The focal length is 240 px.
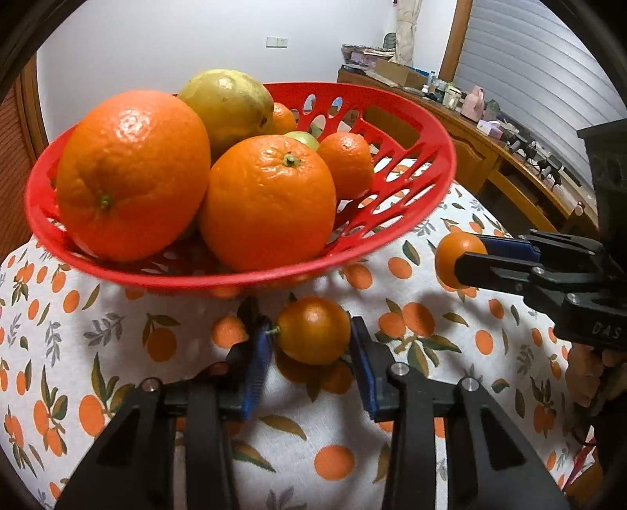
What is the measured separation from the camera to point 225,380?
69mm

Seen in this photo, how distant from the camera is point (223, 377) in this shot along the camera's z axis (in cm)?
6.9

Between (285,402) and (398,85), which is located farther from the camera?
(398,85)

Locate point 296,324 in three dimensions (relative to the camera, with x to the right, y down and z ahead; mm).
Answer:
(-7, 28, 102)

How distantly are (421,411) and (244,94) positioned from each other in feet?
0.521

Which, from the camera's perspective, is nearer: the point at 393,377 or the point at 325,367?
the point at 393,377

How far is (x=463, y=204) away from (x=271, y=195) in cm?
26.9

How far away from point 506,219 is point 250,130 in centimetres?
161.4

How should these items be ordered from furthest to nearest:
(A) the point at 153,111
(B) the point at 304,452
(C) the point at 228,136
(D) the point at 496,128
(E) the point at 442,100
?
(E) the point at 442,100, (D) the point at 496,128, (C) the point at 228,136, (B) the point at 304,452, (A) the point at 153,111

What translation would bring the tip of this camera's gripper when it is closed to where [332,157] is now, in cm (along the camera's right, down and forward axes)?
(1.2, -9.5, 0.1)

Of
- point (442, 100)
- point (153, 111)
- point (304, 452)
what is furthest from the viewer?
point (442, 100)

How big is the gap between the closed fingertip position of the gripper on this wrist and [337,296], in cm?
2.9

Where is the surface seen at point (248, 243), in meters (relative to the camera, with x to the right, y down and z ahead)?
(-0.026, -0.007, 0.097)

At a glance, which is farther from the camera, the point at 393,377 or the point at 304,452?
the point at 304,452

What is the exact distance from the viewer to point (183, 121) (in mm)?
74

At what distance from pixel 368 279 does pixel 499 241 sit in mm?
96

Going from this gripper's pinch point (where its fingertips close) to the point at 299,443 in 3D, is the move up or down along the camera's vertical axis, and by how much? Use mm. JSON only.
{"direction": "down", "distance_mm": 54}

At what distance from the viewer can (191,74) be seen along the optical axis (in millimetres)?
1204

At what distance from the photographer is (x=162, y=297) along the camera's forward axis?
0.131 m

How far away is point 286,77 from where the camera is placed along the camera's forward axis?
60.83 inches

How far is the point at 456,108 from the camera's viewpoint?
1171mm

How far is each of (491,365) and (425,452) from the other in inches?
5.54

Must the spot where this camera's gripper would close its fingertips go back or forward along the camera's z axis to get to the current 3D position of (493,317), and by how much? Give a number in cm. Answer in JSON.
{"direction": "forward", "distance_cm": 2.3}

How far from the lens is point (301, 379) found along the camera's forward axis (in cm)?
11.5

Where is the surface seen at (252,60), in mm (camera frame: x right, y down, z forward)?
(-453, -1532, 1325)

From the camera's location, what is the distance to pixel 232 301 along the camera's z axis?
13.8 cm
